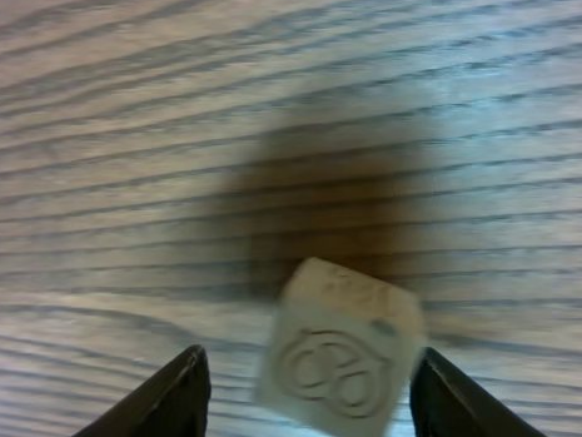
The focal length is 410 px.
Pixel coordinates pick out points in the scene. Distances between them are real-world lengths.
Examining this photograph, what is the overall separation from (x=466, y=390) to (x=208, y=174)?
0.083m

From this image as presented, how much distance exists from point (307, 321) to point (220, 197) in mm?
45

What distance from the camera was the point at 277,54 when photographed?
108 mm

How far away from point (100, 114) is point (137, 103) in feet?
0.040

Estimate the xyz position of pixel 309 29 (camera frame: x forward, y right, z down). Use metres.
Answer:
(0.105, 0.005, -0.049)

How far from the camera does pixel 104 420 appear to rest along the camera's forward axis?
0.062 meters

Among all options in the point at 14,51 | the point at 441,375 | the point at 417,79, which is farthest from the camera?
the point at 14,51

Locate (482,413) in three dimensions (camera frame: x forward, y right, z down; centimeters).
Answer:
(6.1, 3.0, 3.0)

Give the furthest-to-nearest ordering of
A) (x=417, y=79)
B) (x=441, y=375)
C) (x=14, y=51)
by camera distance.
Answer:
(x=14, y=51), (x=417, y=79), (x=441, y=375)

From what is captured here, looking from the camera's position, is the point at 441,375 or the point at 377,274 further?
the point at 377,274

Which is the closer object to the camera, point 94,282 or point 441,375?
point 441,375

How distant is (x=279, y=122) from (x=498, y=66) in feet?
0.185

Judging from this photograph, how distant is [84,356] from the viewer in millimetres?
133

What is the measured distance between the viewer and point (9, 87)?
12.6cm

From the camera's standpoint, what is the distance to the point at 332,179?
0.109 m

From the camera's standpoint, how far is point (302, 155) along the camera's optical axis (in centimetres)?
11.0

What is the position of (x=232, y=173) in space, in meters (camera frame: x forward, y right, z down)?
(0.114, -0.016, -0.013)

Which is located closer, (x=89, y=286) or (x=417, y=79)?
(x=417, y=79)

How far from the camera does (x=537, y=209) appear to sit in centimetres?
9.9

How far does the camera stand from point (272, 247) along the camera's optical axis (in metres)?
0.115

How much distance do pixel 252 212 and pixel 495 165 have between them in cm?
6.5

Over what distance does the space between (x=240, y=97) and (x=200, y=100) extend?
0.46 inches

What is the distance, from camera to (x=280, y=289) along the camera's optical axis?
4.55 inches
